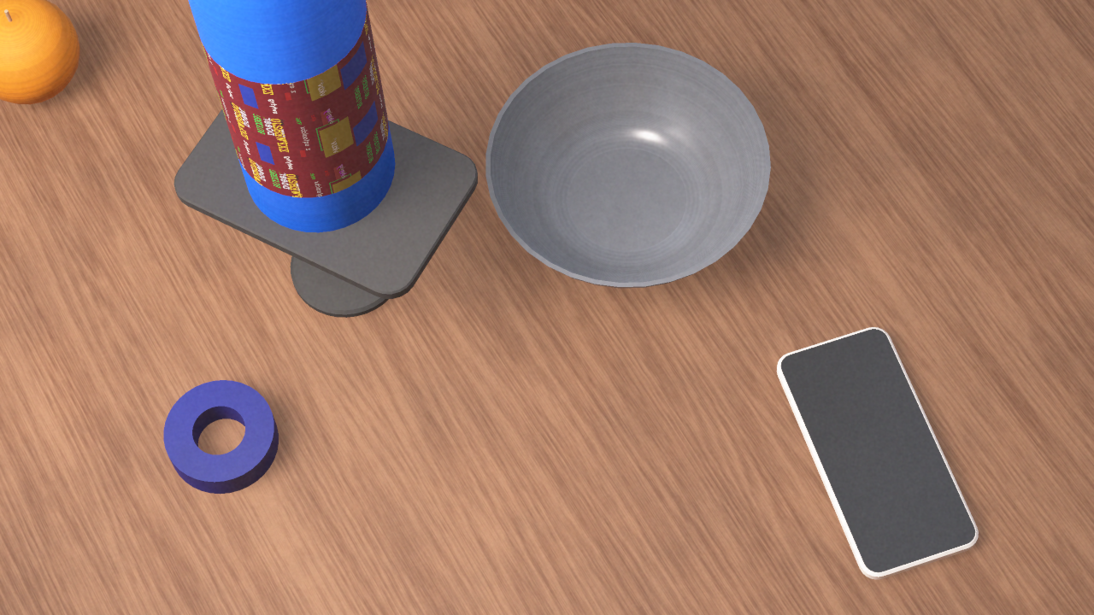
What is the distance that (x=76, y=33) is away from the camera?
1.34 m

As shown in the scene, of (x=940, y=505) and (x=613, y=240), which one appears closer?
(x=940, y=505)

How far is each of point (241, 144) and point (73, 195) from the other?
25.2 centimetres

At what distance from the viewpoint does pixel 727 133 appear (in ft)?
4.25

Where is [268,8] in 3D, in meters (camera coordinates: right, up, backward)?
(-0.134, 0.144, -0.975)

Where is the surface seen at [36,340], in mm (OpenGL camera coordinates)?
(-320, -21, -1273)

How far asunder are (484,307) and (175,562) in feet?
0.81

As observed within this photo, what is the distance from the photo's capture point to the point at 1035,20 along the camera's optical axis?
1360 millimetres

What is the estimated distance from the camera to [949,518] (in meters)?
1.19

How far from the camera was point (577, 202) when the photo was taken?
1.30 m

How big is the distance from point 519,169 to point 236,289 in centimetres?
19.4

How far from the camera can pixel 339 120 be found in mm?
1079

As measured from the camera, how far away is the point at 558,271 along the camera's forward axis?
1226 mm

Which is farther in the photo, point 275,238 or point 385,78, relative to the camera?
point 385,78

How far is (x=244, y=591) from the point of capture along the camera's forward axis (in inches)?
46.99

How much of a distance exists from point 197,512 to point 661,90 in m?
0.40

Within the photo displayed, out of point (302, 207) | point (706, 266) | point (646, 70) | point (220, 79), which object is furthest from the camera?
point (646, 70)
